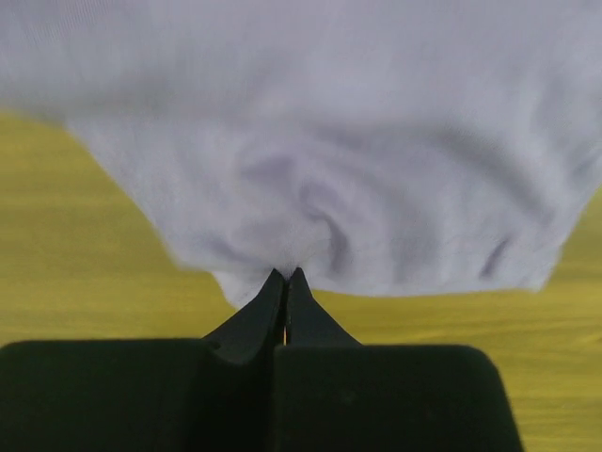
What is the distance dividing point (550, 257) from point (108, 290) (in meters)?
0.206

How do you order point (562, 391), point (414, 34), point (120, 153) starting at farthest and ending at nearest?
point (562, 391), point (120, 153), point (414, 34)

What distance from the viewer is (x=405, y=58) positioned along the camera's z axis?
121mm

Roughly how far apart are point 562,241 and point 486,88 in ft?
0.258

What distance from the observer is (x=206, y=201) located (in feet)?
0.502

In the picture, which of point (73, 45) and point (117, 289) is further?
point (117, 289)

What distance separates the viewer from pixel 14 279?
178 mm

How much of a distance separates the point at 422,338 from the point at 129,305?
14.9 centimetres

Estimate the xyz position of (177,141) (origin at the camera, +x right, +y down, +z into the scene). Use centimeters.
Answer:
(-4.9, -3.4, 14.2)

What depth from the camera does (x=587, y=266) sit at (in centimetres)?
16.2

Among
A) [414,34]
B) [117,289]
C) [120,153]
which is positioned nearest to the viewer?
[414,34]

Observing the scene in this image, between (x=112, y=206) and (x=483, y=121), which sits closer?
(x=483, y=121)

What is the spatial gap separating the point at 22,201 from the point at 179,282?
0.074 metres

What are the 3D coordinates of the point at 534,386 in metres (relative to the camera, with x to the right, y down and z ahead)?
(0.128, 0.086, 0.202)

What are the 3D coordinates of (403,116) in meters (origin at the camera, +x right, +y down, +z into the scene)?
(0.036, -0.040, 0.130)

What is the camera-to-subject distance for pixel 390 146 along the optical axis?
0.138 metres

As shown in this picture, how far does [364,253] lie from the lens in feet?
0.529

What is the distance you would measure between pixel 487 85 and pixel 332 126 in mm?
54

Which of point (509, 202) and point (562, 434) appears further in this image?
point (562, 434)

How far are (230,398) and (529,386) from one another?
21.3cm

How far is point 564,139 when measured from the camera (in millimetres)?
135

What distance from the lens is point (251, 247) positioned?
162 millimetres

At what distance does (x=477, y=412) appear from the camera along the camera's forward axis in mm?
29
